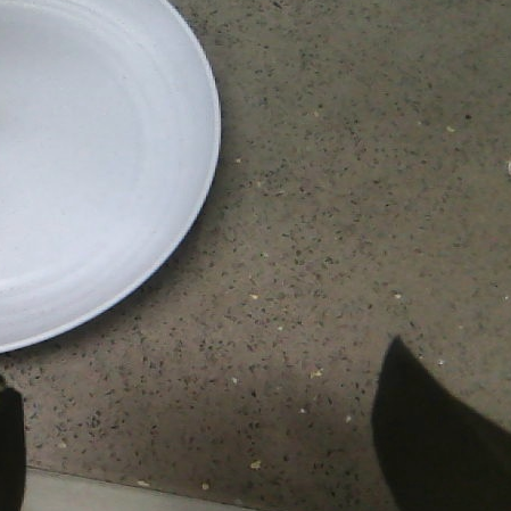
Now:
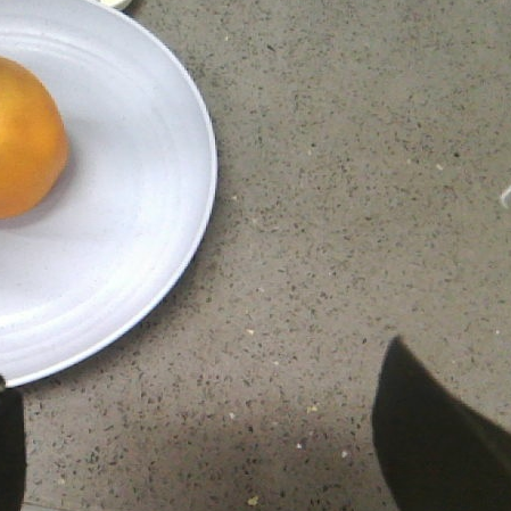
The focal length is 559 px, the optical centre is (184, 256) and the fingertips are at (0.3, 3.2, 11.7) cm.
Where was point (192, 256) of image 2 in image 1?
[193, 221]
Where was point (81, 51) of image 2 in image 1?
[79, 7]
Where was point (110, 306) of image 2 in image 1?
[111, 270]
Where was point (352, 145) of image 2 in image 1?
[360, 106]
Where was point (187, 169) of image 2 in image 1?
[189, 130]
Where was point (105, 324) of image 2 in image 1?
[104, 289]
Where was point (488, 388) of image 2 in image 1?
[496, 354]
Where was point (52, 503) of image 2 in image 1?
[54, 466]
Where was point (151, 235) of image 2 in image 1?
[152, 198]
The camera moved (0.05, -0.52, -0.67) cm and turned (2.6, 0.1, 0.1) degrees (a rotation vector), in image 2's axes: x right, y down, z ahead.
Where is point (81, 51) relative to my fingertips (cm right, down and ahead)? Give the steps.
Same point in image 1: (79, 7)
Lens distortion: small
Corrected for the turn = (79, 7) rotated by (-2.6, -0.1, -0.1) degrees = (80, 37)
Shift in y = 37 − 51 = -14 px
Pixels from centre = 37 − 256 = -219 px
Depth = (focal length × move down − pixels from centre × move ahead) ÷ shift = (559 × (-0.52) − (-219) × (-0.67)) ÷ (-14) = (-290.68 − 146.73) ÷ (-14) = -437.41 ÷ (-14) = 31.2 cm
Right of the camera = (x − centre x) × depth ÷ focal length = (81 − 184) × 31.2 ÷ 559 = -5.7 cm
Down from the camera = (y − centre y) × depth ÷ focal length = (51 − 256) × 31.2 ÷ 559 = -11.4 cm
Offset = (right, down, depth) − fingertips = (-5.7, -11.4, 31.2) − (0.3, 3.2, 11.7) = (-6.0, -14.6, 19.5) cm
Would the fingertips close on that exact spot? no
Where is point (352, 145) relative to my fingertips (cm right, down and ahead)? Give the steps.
Same point in image 1: (360, 106)
Lens distortion: small
Corrected for the turn = (360, 106) rotated by (-2.6, -0.1, -0.1) degrees = (357, 133)
Shift in y = 133 − 145 = -12 px
Pixels from centre = 133 − 256 = -123 px
Depth = (focal length × move down − pixels from centre × move ahead) ÷ shift = (559 × (-0.52) − (-123) × (-0.67)) ÷ (-12) = (-290.68 − 82.41) ÷ (-12) = -373.09 ÷ (-12) = 31.1 cm
Right of the camera = (x − centre x) × depth ÷ focal length = (352 − 184) × 31.1 ÷ 559 = 9.3 cm
Down from the camera = (y − centre y) × depth ÷ focal length = (145 − 256) × 31.1 ÷ 559 = -6.2 cm
Offset = (right, down, depth) − fingertips = (9.3, -6.2, 31.1) − (0.3, 3.2, 11.7) = (9.0, -9.4, 19.4) cm
Would the fingertips close on that exact spot? no
